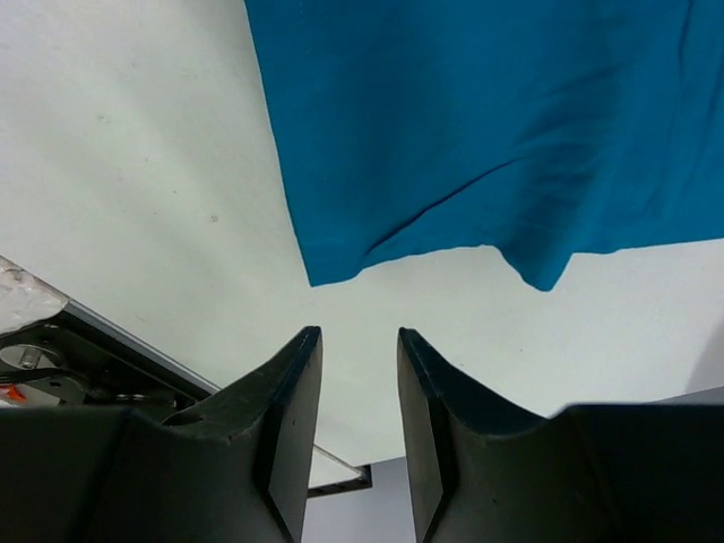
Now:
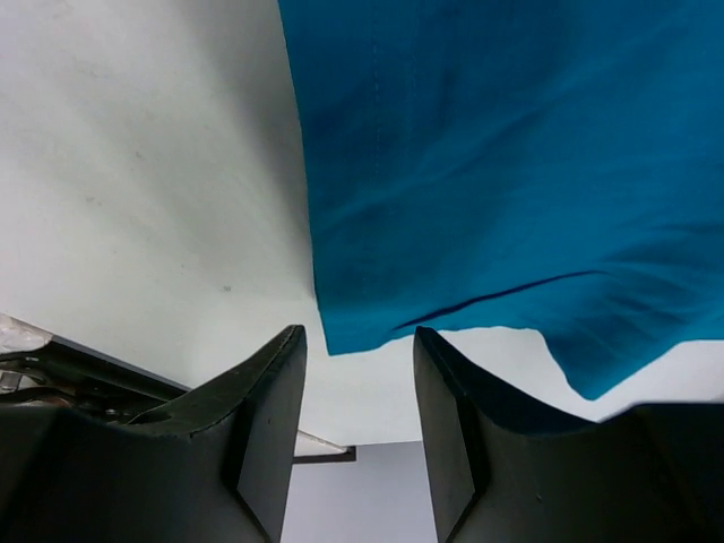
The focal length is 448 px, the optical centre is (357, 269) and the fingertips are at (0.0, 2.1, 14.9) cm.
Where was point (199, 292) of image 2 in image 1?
[192, 226]
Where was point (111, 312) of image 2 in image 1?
[118, 263]
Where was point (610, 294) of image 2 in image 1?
[533, 178]
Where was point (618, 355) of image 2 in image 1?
[554, 232]
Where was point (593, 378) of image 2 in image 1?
[542, 264]
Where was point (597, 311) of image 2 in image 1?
[529, 200]
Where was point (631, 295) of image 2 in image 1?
[548, 170]
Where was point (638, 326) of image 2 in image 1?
[561, 197]
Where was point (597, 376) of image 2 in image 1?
[545, 259]
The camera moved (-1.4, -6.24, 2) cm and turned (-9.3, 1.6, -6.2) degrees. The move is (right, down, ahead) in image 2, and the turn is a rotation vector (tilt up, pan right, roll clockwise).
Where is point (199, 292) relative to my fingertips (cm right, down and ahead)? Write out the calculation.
Same point in image 1: (192, 226)
Lens distortion: small
With the camera's turn undone = (192, 226) rotated by (9.3, -1.6, 6.2) degrees = (182, 131)
Parallax in y = 131 − 292 = -161 px
Pixels from centre = 131 − 269 = -138 px
Depth = (focal length × move down − pixels from centre × move ahead) ÷ parallax = (448 × (-6.24) − (-138) × 2) ÷ (-161) = (-2795.52 − (-276)) ÷ (-161) = -2519.52 ÷ (-161) = 15.6 cm
Right of the camera = (x − centre x) × depth ÷ focal length = (199 − 357) × 15.6 ÷ 448 = -5.5 cm
Down from the camera = (y − centre y) × depth ÷ focal length = (292 − 269) × 15.6 ÷ 448 = 0.8 cm
Offset = (right, down, depth) − fingertips = (-5.5, 0.8, 15.6) − (0.0, 2.1, 14.9) = (-5.5, -1.3, 0.7) cm
Between the fingers? no
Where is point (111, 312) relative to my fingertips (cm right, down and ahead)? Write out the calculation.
Same point in image 1: (118, 263)
Lens distortion: small
With the camera's turn undone = (118, 263) rotated by (9.3, -1.6, 6.2) degrees = (103, 161)
Parallax in y = 161 − 312 = -151 px
Pixels from centre = 161 − 269 = -108 px
Depth = (focal length × move down − pixels from centre × move ahead) ÷ parallax = (448 × (-6.24) − (-108) × 2) ÷ (-151) = (-2795.52 − (-216)) ÷ (-151) = -2579.52 ÷ (-151) = 17.1 cm
Right of the camera = (x − centre x) × depth ÷ focal length = (111 − 357) × 17.1 ÷ 448 = -9.4 cm
Down from the camera = (y − centre y) × depth ÷ focal length = (312 − 269) × 17.1 ÷ 448 = 1.6 cm
Offset = (right, down, depth) − fingertips = (-9.4, 1.6, 17.1) − (0.0, 2.1, 14.9) = (-9.4, -0.5, 2.2) cm
Between the fingers? no
